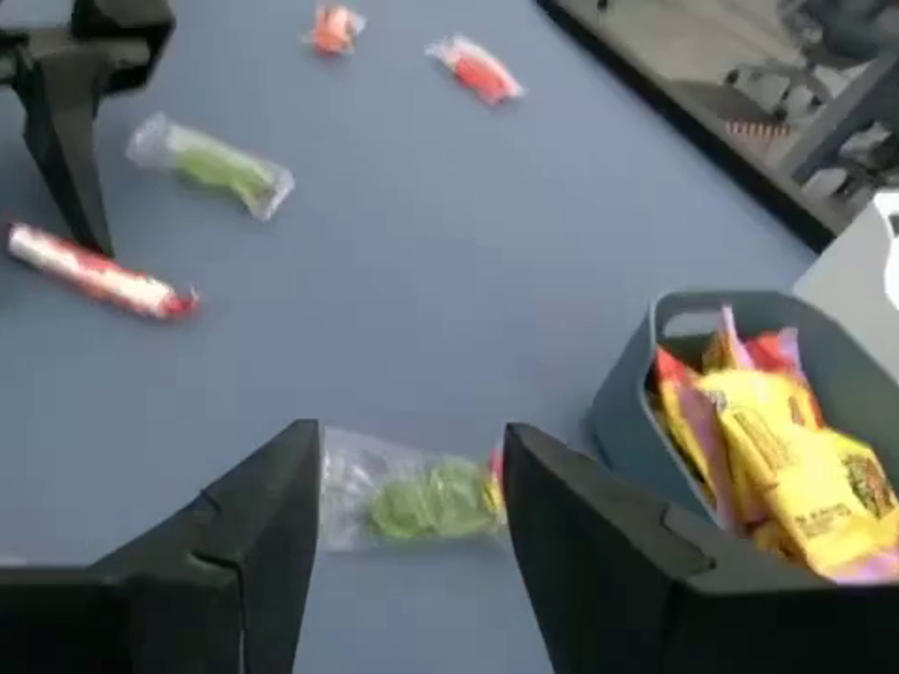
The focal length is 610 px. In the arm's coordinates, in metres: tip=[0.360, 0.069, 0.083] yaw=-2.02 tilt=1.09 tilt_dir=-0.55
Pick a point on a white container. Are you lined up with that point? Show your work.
White container: at (879, 280)
Where the gripper would land if lowered straight down: (337, 610)
Gap right in the picture ~ 0.245 m
Gap up in the picture ~ 0.147 m
Picture right, in the arm's axes = (cos(yaw), sin(yaw)) = (cos(-2.02), sin(-2.02)) = (-0.434, -0.901)
Picture up, in the arm's axes = (-sin(yaw), cos(yaw)) = (0.901, -0.434)
Move = gap right * picture right + gap up * picture up = 0.245 * (-0.434, -0.901) + 0.147 * (0.901, -0.434) = (0.026, -0.285) m
New position = tip + move = (0.360, 0.069) + (0.026, -0.285) = (0.386, -0.216) m
Distance to move = sqrt(0.026**2 + (-0.285)**2) = 0.286 m
Lined up (within 0.02 m)? 0.286 >= 0.02, so no
